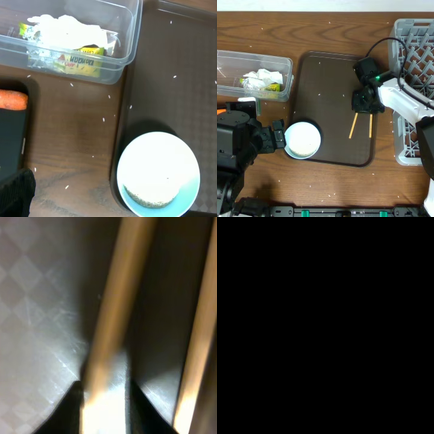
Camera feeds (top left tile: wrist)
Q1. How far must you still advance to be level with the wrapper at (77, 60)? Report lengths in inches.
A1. 8.1

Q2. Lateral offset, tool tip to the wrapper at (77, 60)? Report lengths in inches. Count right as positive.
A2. -2.8

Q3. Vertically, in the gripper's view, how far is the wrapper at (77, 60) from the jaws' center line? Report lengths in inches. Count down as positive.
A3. -0.5

